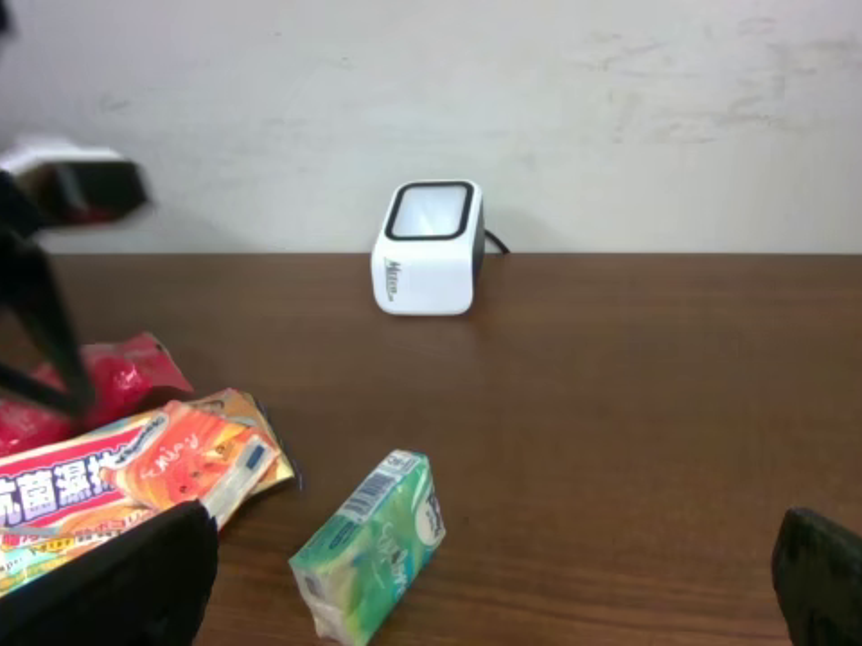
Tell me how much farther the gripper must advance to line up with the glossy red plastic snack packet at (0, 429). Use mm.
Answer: It's 181 mm.
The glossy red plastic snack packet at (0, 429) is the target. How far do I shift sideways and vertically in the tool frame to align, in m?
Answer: Go 0.263 m left and 0.109 m down.
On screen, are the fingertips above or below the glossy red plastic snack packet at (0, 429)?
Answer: In the picture, the fingertips are below the glossy red plastic snack packet at (0, 429).
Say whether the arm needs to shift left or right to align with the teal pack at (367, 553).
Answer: Hmm, left.
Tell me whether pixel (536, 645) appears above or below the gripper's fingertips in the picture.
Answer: In the picture, pixel (536, 645) is below the gripper's fingertips.
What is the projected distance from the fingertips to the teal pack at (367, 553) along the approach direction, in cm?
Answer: Estimated 10.9 cm.
